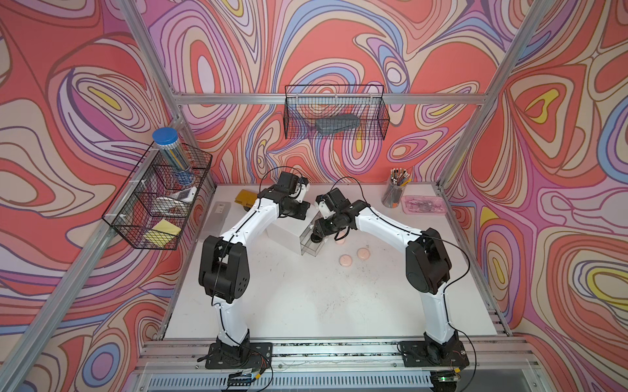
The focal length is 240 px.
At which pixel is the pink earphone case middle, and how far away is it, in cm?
(363, 253), 95.6 cm
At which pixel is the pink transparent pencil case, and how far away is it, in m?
(414, 204), 1.136 m
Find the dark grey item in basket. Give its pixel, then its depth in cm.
(342, 121), 89.5 cm
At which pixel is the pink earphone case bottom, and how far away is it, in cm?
(345, 260), 94.2 cm
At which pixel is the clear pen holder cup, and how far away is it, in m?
(393, 193), 1.084 m
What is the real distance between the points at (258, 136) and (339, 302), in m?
0.765
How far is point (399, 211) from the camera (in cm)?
111.9
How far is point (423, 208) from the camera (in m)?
1.123
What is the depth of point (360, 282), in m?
0.907
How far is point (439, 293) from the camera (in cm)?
56.8
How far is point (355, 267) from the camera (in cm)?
94.2
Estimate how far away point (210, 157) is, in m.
0.869
